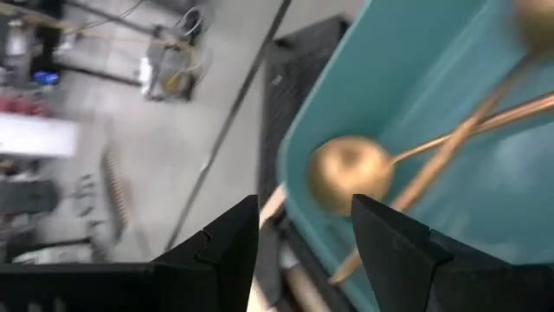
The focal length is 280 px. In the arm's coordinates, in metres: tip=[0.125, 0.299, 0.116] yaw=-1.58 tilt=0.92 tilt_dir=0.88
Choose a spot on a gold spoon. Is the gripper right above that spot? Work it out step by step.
Gold spoon: pixel (535, 39)
Going straight down, the gripper lands at: (417, 207)
Offset right in the image ≈ 0.070 m
Offset up in the image ≈ 0.090 m
Image right, in the arm's axes = (cos(yaw), sin(yaw)) = (cos(-1.58), sin(-1.58)) = (-0.009, -1.000)
Image up, in the arm's axes = (-sin(yaw), cos(yaw)) = (1.000, -0.009)
Move = offset right × image right + offset up × image up = 0.070 × (-0.009, -1.000) + 0.090 × (1.000, -0.009) = (0.089, -0.071) m
Goal = tip + move = (0.125, 0.299) + (0.089, -0.071) = (0.214, 0.228) m
Length of the move = √(0.089² + (-0.071)²) = 0.114 m
Lined up (within 0.02 m)? 0.114 ≥ 0.02, so no
